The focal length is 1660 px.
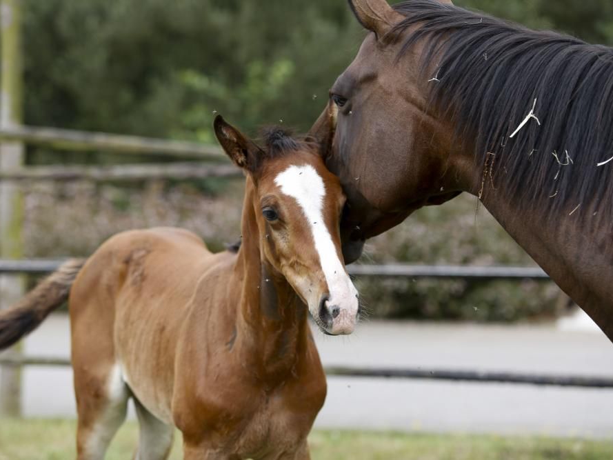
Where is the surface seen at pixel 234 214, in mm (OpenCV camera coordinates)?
(-916, -201, 20996)

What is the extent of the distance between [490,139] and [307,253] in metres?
0.67

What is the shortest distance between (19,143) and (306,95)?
55.6 ft

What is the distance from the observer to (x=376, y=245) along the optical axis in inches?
782

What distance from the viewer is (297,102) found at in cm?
3012

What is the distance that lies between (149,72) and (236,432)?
2807cm

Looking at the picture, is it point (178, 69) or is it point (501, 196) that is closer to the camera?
point (501, 196)

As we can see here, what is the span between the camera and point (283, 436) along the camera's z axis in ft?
18.6

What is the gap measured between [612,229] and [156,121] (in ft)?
87.1

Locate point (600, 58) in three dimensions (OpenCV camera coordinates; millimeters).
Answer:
(785, -458, 4430)

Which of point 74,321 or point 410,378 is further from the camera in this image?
point 410,378

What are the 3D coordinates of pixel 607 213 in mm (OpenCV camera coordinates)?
(753, -41, 4160)

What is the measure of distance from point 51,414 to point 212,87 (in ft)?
56.6

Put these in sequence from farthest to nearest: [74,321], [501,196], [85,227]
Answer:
[85,227] → [74,321] → [501,196]

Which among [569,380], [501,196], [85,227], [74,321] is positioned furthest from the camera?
[85,227]

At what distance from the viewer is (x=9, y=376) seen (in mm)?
12700

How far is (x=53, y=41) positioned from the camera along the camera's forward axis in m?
33.0

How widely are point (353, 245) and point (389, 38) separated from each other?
0.90 metres

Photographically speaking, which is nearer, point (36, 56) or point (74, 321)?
point (74, 321)

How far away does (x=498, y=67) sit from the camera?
182 inches

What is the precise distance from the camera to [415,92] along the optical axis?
16.0 ft

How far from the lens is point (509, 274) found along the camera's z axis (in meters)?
10.5

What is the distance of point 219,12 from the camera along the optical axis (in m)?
31.6
